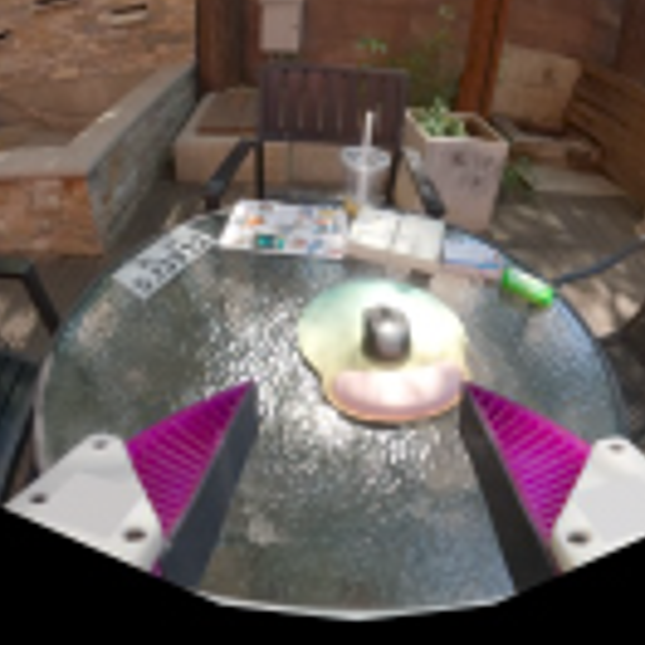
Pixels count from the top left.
### Depth reading at the point at [500, 124] in feet? A rough figure will do.
10 feet

### Depth reading at the point at [383, 119] in feet? A rough figure will do.
4 feet

### Depth reading at the point at [324, 12] in feet? A rough figure will do.
9 feet

